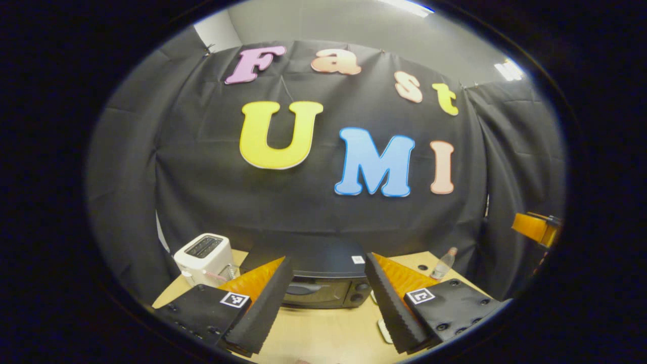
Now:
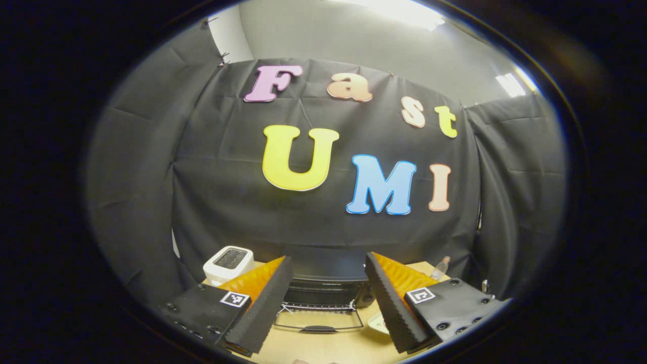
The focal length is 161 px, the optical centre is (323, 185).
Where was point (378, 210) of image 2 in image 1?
[372, 191]
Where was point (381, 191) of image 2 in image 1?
[375, 169]
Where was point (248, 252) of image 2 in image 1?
[224, 239]
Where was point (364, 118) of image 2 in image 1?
[352, 91]
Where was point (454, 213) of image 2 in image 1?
[459, 197]
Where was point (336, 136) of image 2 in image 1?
[320, 109]
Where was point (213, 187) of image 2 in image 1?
[193, 172]
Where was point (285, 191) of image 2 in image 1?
[265, 171]
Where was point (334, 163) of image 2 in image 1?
[319, 137]
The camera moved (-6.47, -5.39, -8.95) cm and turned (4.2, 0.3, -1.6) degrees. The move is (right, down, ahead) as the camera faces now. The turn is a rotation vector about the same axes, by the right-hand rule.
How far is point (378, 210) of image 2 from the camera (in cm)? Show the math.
Same point in image 1: (372, 191)
Lens distortion: small
Without the rotation = (372, 191) rotated by (-4.2, -0.3, 1.6) degrees = (371, 204)
Shift in x = 371 − 378 = -7 px, too small to triangulate
Depth by eye ≈ 75.0 cm
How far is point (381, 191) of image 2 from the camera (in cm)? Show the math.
Same point in image 1: (375, 169)
Lens distortion: small
Without the rotation = (375, 169) rotated by (-4.2, -0.3, 1.6) degrees = (374, 182)
Shift in y = 182 − 191 = -9 px, too small to triangulate
Depth by eye ≈ 75.0 cm
